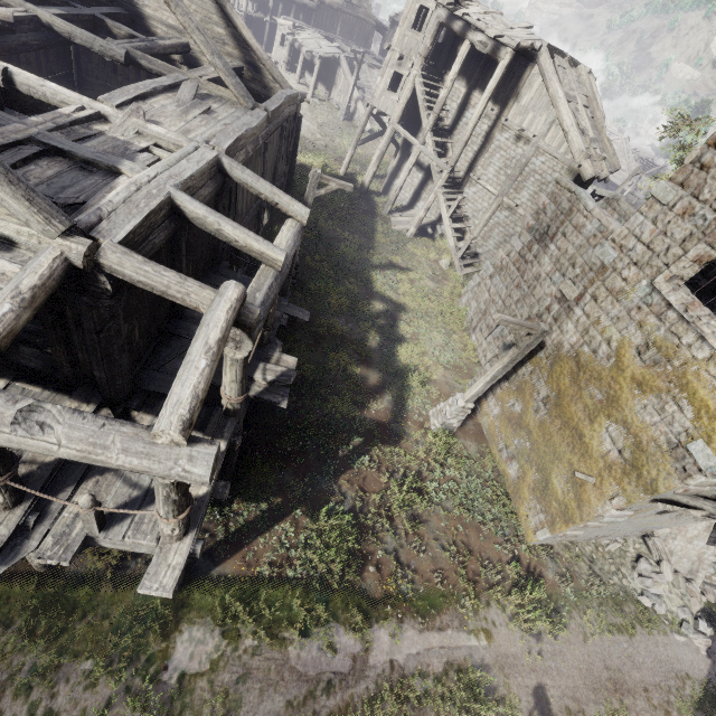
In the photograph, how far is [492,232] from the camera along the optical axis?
20844 millimetres

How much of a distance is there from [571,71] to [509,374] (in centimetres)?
1732

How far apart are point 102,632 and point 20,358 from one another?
5293 mm

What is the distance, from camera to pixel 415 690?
759 centimetres

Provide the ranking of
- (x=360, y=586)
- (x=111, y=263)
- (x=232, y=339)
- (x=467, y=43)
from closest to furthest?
(x=111, y=263) < (x=232, y=339) < (x=360, y=586) < (x=467, y=43)

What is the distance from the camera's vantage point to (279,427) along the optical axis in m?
10.9

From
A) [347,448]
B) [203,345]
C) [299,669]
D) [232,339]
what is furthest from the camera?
[347,448]

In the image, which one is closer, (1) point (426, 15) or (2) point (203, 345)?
(2) point (203, 345)

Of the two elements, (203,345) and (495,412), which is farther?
(495,412)

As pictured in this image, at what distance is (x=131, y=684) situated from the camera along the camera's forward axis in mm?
6355

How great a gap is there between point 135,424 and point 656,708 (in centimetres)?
1340

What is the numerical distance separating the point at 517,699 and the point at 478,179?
21.9m

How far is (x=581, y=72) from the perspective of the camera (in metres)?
19.5

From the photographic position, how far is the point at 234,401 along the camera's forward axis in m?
6.93

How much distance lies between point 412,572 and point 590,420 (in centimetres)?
614

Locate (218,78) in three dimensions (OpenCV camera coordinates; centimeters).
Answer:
(-487, -976, 1252)

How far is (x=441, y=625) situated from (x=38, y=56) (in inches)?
909

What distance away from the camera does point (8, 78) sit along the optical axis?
748 centimetres

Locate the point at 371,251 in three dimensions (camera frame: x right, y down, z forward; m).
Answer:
(0.76, -5.77, 19.33)

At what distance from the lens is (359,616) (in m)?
8.07

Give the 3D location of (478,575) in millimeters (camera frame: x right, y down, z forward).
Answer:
(3254, 5888, 9688)

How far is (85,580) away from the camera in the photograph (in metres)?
7.23

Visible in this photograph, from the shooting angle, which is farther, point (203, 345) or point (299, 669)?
point (299, 669)
